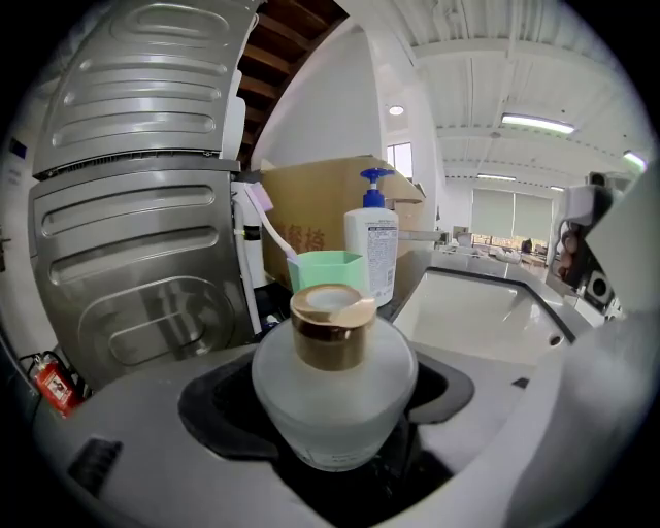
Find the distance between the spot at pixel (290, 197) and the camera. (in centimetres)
Approximately 47.4 centimetres.
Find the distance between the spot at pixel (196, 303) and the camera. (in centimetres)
Approximately 30.3 centimetres.
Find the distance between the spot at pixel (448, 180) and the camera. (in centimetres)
Approximately 478.4 centimetres.
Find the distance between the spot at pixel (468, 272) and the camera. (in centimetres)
Approximately 36.3 centimetres.
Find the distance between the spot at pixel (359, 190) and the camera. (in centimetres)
Approximately 33.5 centimetres.
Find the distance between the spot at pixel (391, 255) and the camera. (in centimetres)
Approximately 21.0 centimetres.
